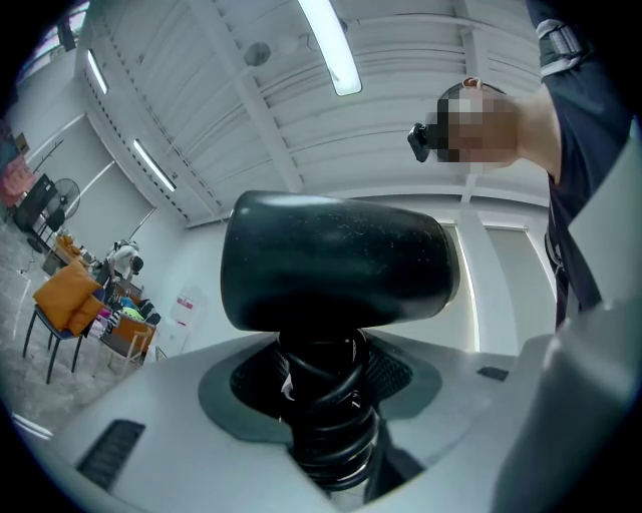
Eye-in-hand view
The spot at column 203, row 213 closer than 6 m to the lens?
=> yes
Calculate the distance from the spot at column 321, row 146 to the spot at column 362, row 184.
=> about 0.63 m
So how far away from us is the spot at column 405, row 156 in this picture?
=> about 1.28 m
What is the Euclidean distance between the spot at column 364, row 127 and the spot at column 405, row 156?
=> about 0.51 m
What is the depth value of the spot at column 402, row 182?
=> about 1.44 m
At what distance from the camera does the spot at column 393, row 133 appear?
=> about 1.14 m
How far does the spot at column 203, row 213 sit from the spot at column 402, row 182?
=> about 4.09 m
